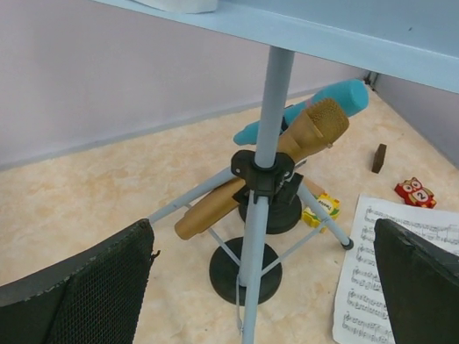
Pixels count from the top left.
The depth of the pale-blue music stand located at 272,100 is 30.4 cm.
The depth of the blue microphone located at 352,96 is 42.7 cm.
The depth of the gold microphone located at 298,139 is 38.7 cm.
Measured left/right from the fingertips, the pale-blue music stand located at 272,100 sits 0.6 cm to the right.
The sideways correction needed to align the end effector with the gold microphone located at 298,139 is 3.5 cm to the right.
Measured left/right from the fingertips, the blue microphone located at 352,96 sits 9.9 cm to the right.
